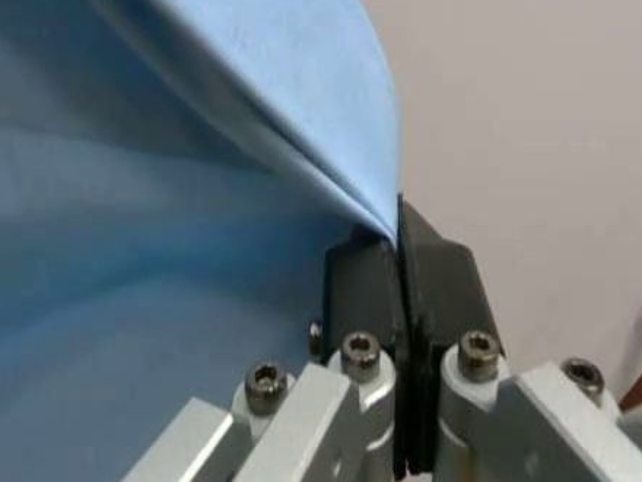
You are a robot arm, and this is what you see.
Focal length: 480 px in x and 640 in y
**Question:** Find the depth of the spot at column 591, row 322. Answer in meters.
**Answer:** 0.660 m

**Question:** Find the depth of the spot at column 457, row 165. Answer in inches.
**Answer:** 25.4 in

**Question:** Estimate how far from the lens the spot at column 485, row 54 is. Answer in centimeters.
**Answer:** 63.0 cm

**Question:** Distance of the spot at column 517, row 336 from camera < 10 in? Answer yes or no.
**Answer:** No

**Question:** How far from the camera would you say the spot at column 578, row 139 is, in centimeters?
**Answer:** 63.7 cm

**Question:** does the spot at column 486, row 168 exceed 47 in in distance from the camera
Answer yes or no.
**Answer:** No

